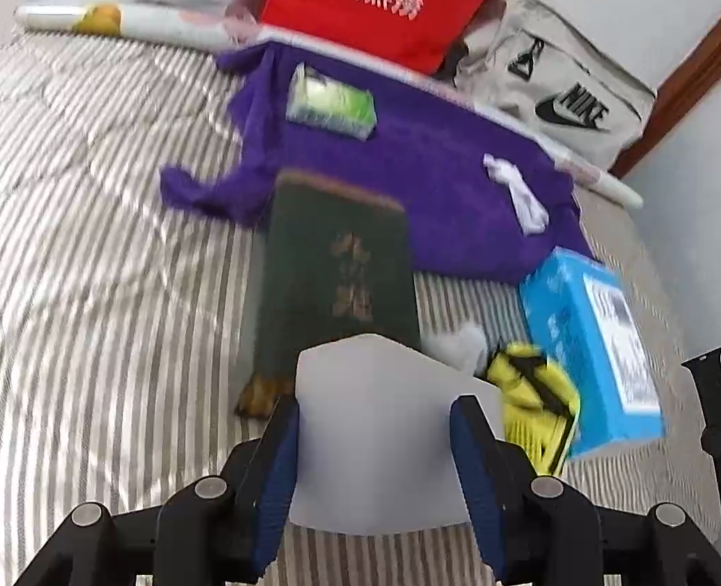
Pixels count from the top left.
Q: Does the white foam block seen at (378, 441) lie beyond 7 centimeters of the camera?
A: Yes
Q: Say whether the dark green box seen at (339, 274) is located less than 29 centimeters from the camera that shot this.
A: Yes
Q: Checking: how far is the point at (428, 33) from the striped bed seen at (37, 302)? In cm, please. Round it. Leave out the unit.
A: 47
